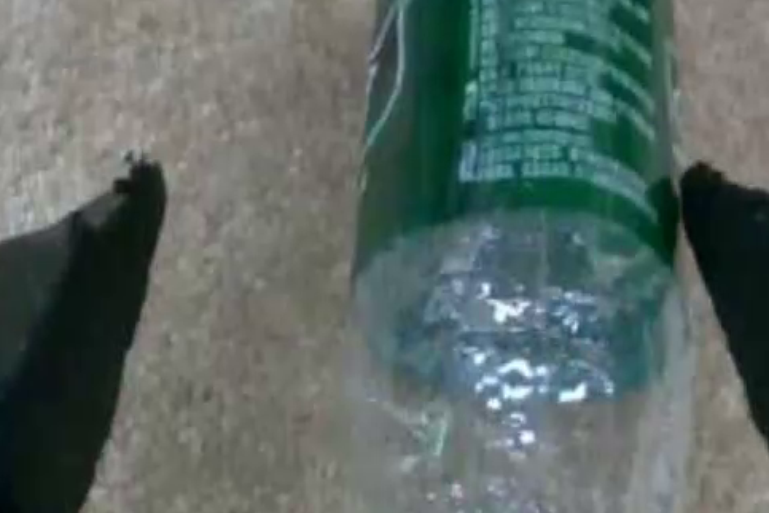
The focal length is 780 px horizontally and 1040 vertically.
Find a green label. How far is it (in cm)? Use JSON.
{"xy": [521, 48], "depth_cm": 12.9}
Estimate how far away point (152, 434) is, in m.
0.164
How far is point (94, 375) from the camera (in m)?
0.099
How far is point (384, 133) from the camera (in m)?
0.141
